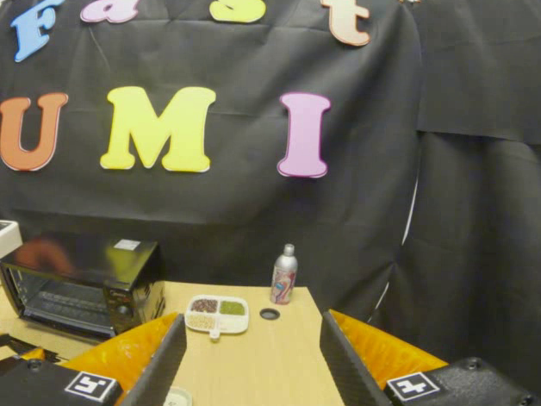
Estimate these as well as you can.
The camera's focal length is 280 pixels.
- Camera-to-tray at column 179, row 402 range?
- 33.0 cm
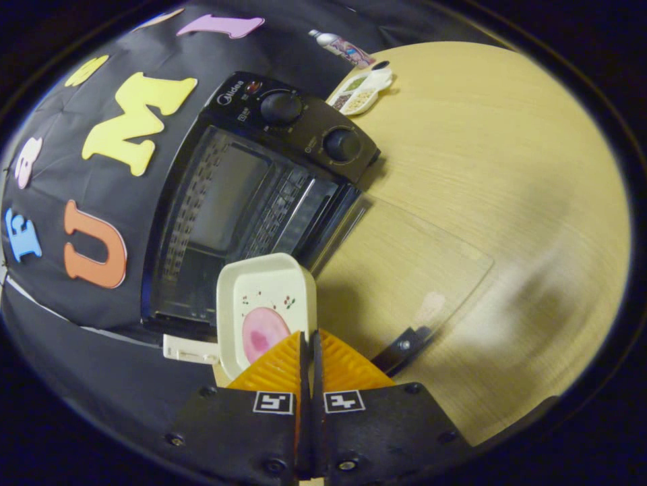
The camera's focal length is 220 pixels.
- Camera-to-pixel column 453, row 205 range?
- 15.8 cm
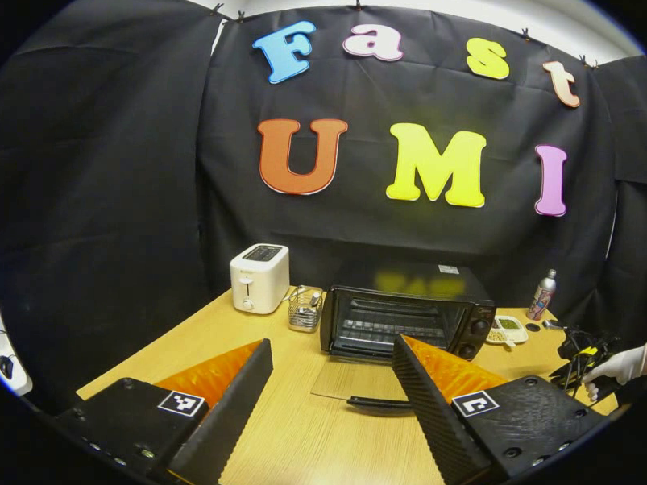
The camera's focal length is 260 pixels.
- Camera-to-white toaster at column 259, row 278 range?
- 59.1 cm
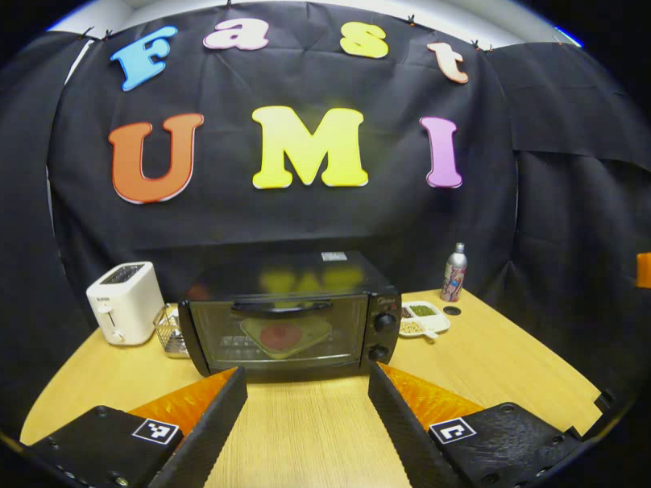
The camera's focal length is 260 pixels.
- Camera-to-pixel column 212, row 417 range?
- 7.8 cm
